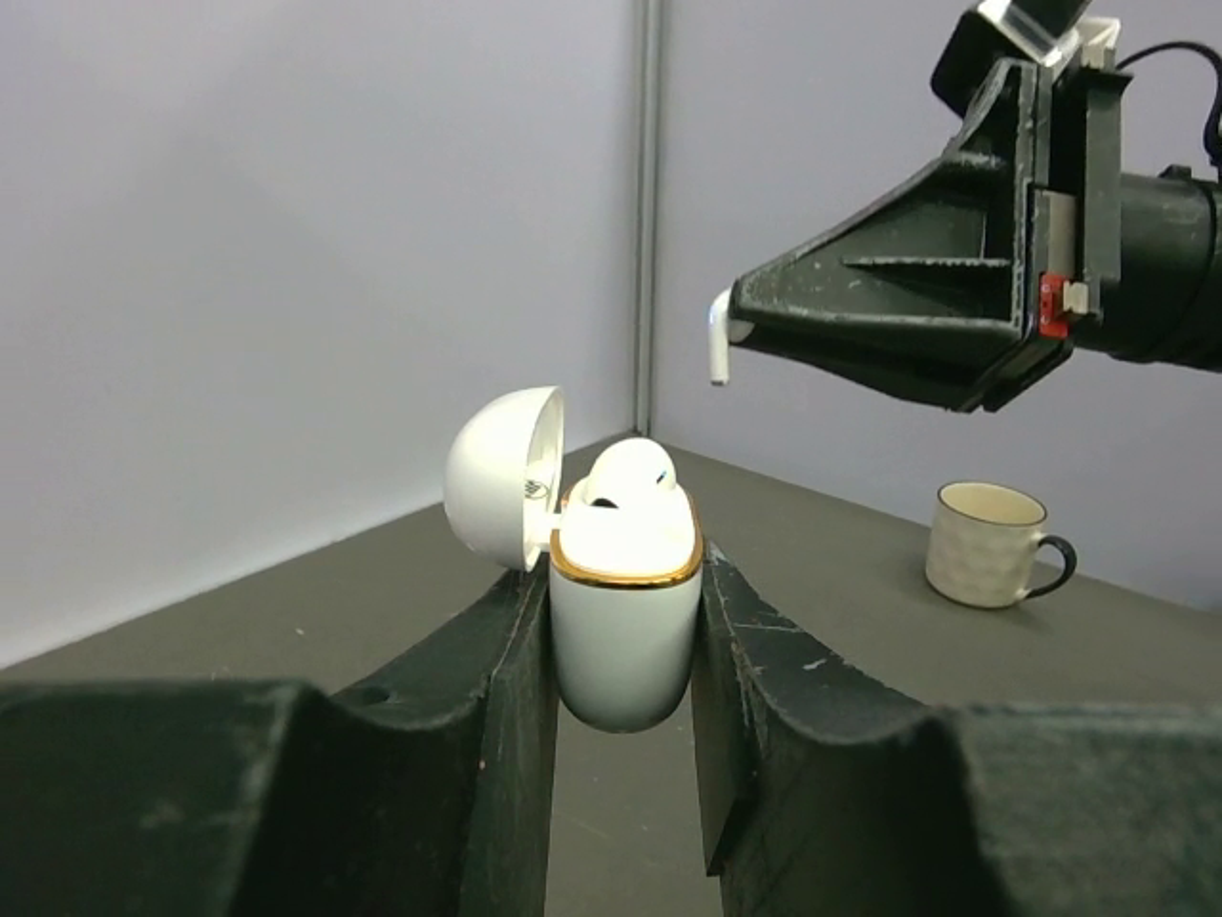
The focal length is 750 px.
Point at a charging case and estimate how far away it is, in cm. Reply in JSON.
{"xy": [625, 574], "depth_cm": 10.5}
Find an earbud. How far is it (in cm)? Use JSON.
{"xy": [634, 469], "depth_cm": 12.3}
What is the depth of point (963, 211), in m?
0.235
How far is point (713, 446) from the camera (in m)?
1.046
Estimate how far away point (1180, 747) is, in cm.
3.2
